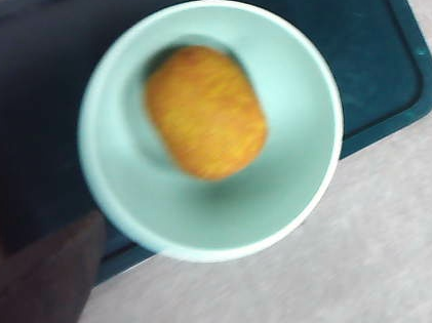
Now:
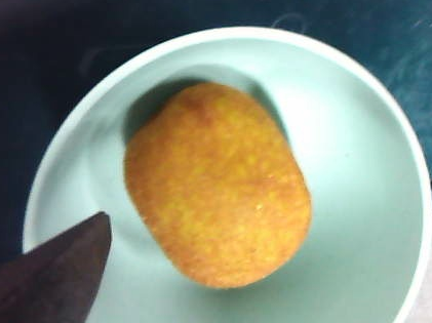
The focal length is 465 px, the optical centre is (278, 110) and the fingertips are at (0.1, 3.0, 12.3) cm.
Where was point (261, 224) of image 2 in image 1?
[231, 128]
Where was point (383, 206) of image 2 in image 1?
[313, 129]
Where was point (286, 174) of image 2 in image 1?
[248, 97]
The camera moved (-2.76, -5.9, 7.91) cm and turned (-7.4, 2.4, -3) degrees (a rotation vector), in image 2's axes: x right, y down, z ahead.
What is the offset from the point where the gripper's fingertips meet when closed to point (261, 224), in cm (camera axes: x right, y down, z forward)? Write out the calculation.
Match in image 1: (231, 128)
Lens distortion: small
Corrected for the turn = (231, 128) rotated by (7.4, -2.4, 3) degrees = (212, 65)
Parallax in y = 65 - 224 = -159 px
Pixels from centre = 65 - 110 = -45 px
Depth = (focal length · move down - pixels from centre · move ahead) / parallax = (465 · (-5.9) - (-45) · 7.91) / (-159) = (-2743.5 - (-355.95)) / (-159) = -2387.55 / (-159) = 15.0 cm
Right of the camera = (x - centre x) · depth / focal length = (261 - 278) · 15.0 / 465 = -0.5 cm
Down from the camera = (y - centre y) · depth / focal length = (224 - 110) · 15.0 / 465 = 3.7 cm
From the fingertips = (right, down, depth) - fingertips = (-0.5, 3.7, 15.0) - (0.1, 3.0, 12.3) = (-0.6, 0.7, 2.7) cm
Would the fingertips close on that exact spot? no
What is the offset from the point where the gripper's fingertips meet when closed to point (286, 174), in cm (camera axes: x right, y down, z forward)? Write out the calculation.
Match in image 1: (248, 97)
Lens distortion: small
Corrected for the turn = (248, 97) rotated by (7.4, -2.4, 3) degrees = (230, 34)
Parallax in y = 34 - 174 = -140 px
Pixels from centre = 34 - 110 = -76 px
Depth = (focal length · move down - pixels from centre · move ahead) / parallax = (465 · (-5.9) - (-76) · 7.91) / (-140) = (-2743.5 - (-601.16)) / (-140) = -2142.34 / (-140) = 15.3 cm
Right of the camera = (x - centre x) · depth / focal length = (286 - 278) · 15.3 / 465 = 0.3 cm
Down from the camera = (y - centre y) · depth / focal length = (174 - 110) · 15.3 / 465 = 2.1 cm
From the fingertips = (right, down, depth) - fingertips = (0.3, 2.1, 15.3) - (0.1, 3.0, 12.3) = (0.2, -0.9, 3.0) cm
Would the fingertips close on that exact spot? no
